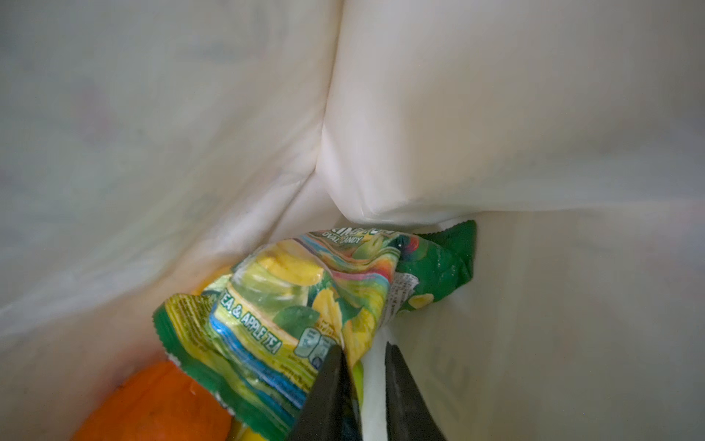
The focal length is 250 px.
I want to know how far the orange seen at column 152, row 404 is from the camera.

4.9 inches

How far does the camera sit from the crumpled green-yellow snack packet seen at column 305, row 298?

3.9 inches

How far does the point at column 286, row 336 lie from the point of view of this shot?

3.6 inches

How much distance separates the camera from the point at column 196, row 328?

3.8 inches

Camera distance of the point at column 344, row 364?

3.2 inches

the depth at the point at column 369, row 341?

3.6 inches

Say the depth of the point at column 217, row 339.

3.7 inches

